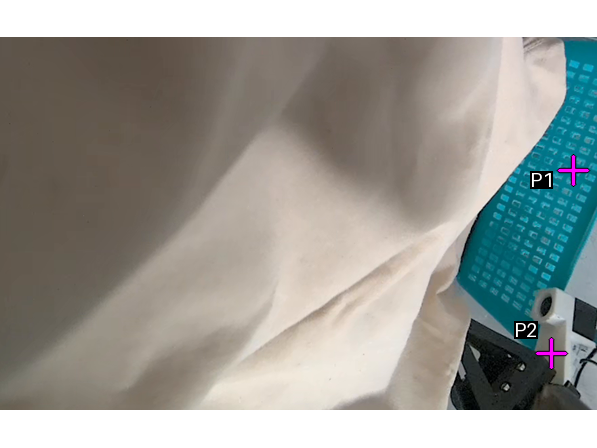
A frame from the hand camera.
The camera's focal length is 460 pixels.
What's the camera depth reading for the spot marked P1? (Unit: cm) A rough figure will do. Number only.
44
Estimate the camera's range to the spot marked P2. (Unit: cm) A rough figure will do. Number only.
42
